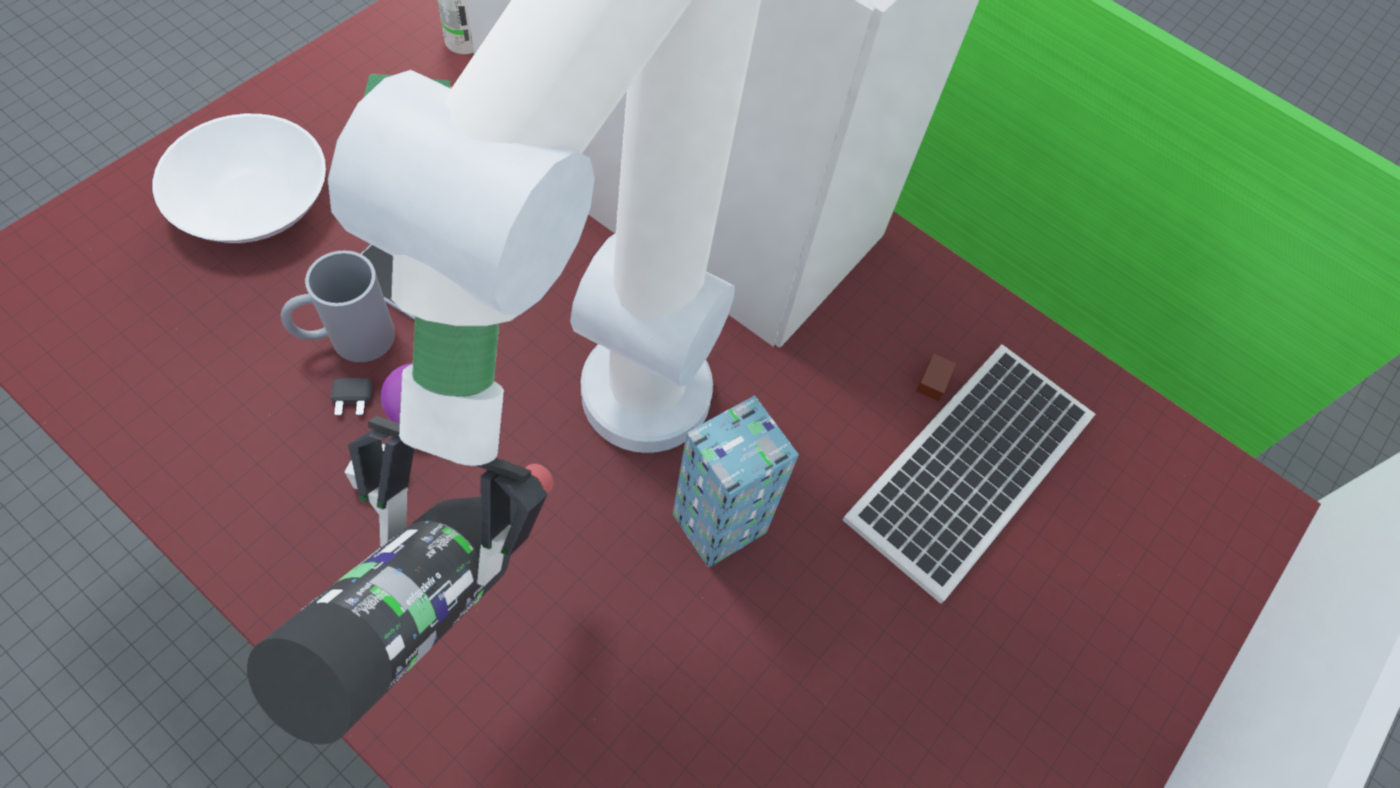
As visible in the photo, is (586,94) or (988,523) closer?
(586,94)

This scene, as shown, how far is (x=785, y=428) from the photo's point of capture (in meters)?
1.08

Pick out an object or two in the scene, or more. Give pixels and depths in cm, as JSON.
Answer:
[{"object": "block", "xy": [936, 377], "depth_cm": 111.0}, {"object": "bowl", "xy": [239, 178], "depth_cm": 117.6}]

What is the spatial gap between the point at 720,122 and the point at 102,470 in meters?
0.74

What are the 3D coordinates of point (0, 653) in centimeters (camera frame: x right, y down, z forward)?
(-113.5, 42.1, 159.1)

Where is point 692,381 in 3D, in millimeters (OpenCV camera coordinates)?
(-8, -14, 1062)

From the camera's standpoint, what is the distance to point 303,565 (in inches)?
37.96

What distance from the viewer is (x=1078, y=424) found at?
3.621 ft

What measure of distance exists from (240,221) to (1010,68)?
3.460ft

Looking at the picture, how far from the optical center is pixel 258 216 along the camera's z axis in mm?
1152

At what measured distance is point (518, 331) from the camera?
3.653 ft

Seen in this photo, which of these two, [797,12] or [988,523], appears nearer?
[797,12]

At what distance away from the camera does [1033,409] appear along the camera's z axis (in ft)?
3.62

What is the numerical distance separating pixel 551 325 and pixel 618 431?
0.17 meters

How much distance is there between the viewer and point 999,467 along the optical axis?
41.94 inches

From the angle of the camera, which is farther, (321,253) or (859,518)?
(321,253)

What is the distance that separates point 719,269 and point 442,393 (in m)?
0.52

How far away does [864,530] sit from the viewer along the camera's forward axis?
1.02 meters
